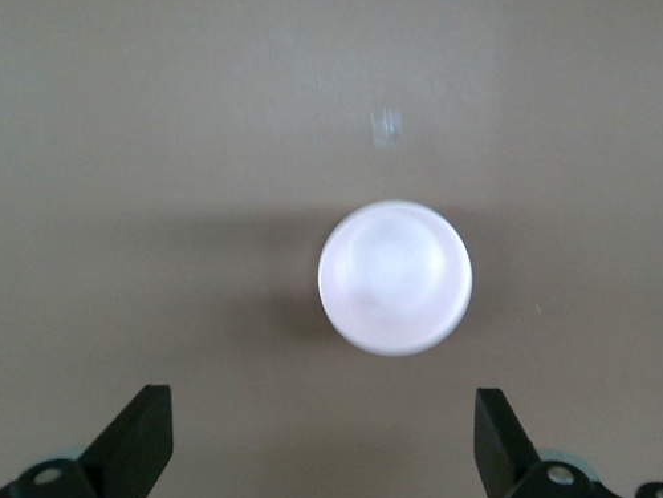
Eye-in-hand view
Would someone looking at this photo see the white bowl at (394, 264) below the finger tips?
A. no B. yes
A. no
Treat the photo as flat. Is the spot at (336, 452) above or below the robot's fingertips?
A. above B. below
B. below
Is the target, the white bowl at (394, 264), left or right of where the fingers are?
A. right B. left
A. right
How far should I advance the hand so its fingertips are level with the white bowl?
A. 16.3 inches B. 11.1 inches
B. 11.1 inches
